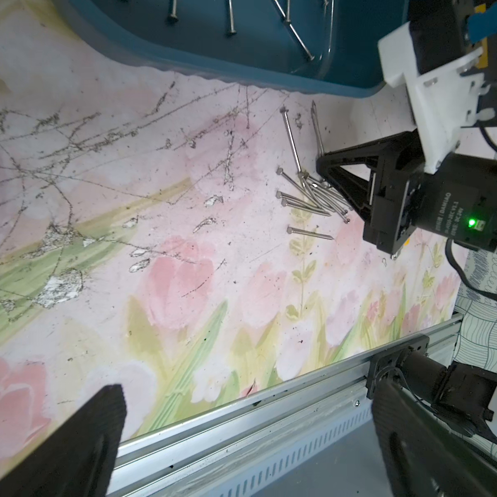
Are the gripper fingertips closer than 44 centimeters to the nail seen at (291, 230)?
yes

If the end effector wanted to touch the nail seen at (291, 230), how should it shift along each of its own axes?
right 4.3 centimeters; down 2.8 centimeters; forward 19.2 centimeters

